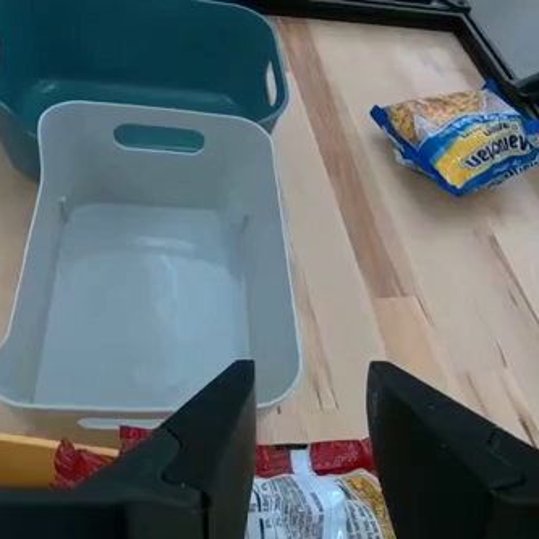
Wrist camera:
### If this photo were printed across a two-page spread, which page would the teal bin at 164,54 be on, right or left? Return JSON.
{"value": "left"}

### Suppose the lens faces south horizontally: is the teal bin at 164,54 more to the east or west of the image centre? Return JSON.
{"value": "east"}

